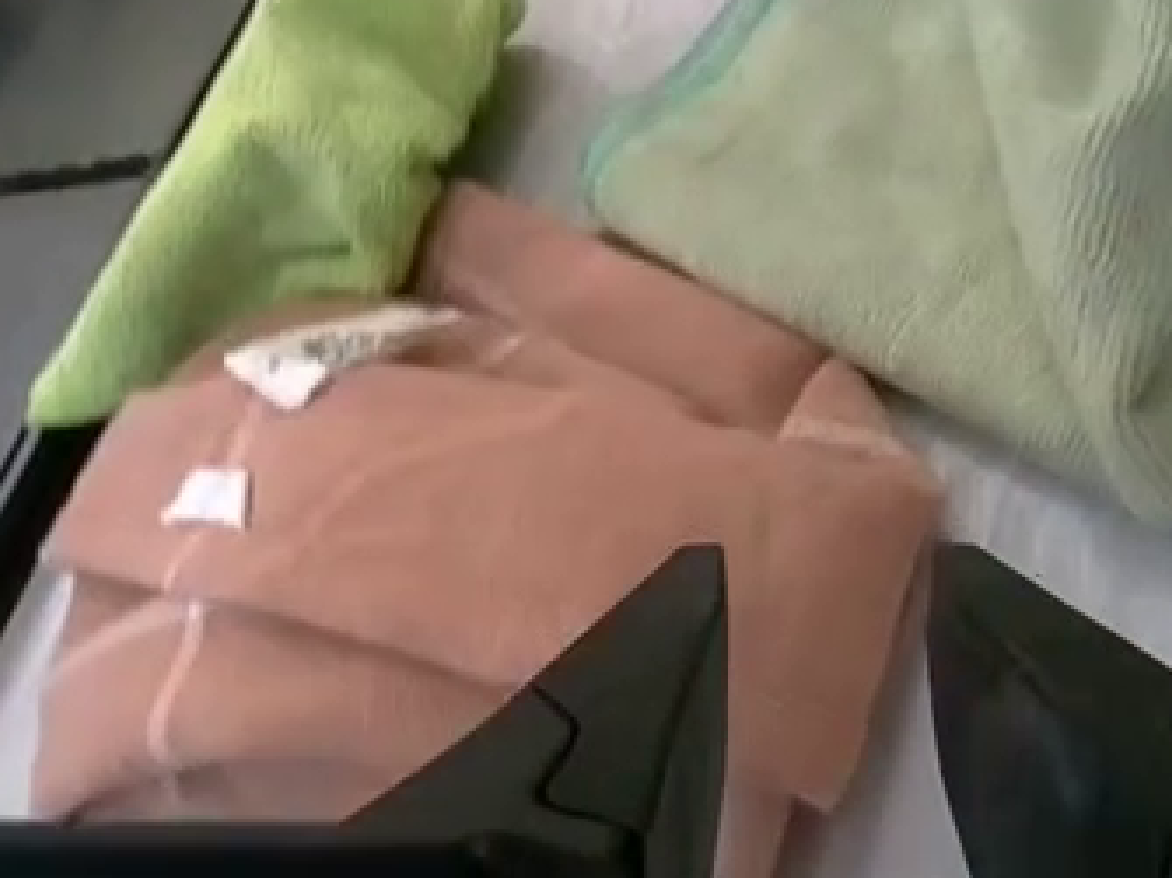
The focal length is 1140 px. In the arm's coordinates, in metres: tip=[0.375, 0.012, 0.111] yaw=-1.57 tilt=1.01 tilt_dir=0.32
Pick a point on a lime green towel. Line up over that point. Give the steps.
Lime green towel: at (1089, 120)
Where the gripper would land: (1100, 851)
Gap right in the picture ≈ 0.030 m
Gap up in the picture ≈ 0.110 m
Picture right, in the arm's axes = (cos(yaw), sin(yaw)) = (cos(-1.57), sin(-1.57)) = (0.001, -1.000)
Picture up, in the arm's axes = (-sin(yaw), cos(yaw)) = (1.000, 0.001)
Move = gap right × picture right + gap up × picture up = 0.030 × (0.001, -1.000) + 0.110 × (1.000, 0.001) = (0.110, -0.030) m
Target = tip + move = (0.375, 0.012) + (0.110, -0.030) = (0.485, -0.018) m
Distance to move = √(0.110² + (-0.030)²) = 0.114 m
Already lined up (within 0.02 m)? 0.114 ≥ 0.02, so no
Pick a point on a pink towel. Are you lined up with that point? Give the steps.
Pink towel: at (606, 425)
Where the gripper would land: (1100, 851)
Gap right in the picture ≈ -0.071 m
Gap up in the picture ≈ 0.077 m
Picture right, in the arm's axes = (cos(yaw), sin(yaw)) = (cos(-1.57), sin(-1.57)) = (0.001, -1.000)
Picture up, in the arm's axes = (-sin(yaw), cos(yaw)) = (1.000, 0.001)
Move = gap right × picture right + gap up × picture up = -0.071 × (0.001, -1.000) + 0.077 × (1.000, 0.001) = (0.077, 0.071) m
Target = tip + move = (0.375, 0.012) + (0.077, 0.071) = (0.452, 0.083) m
Distance to move = √(0.077² + 0.071²) = 0.105 m
Lined up (within 0.02 m)? 0.105 ≥ 0.02, so no
